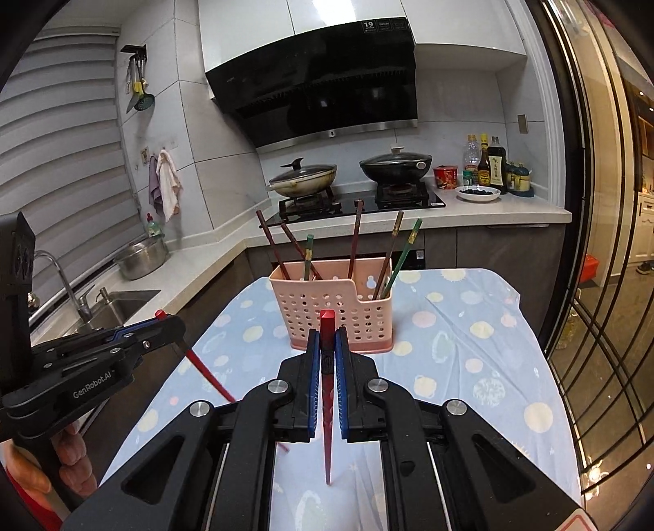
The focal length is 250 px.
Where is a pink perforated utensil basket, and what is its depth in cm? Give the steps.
Pixel: (366, 320)
Endpoints: (280, 310), (391, 304)
Size in pixels = √((391 - 280)² + (310 - 304)²) = 111 px
Physical size ≈ 17.8 cm
Depth = focal length × physical size / size in pixels = 250 × 17.8 / 111 = 40.1 cm
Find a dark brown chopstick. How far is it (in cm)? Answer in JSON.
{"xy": [355, 238], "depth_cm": 38.9}
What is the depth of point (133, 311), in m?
0.678
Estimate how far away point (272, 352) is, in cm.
44.6
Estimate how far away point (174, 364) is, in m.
0.581
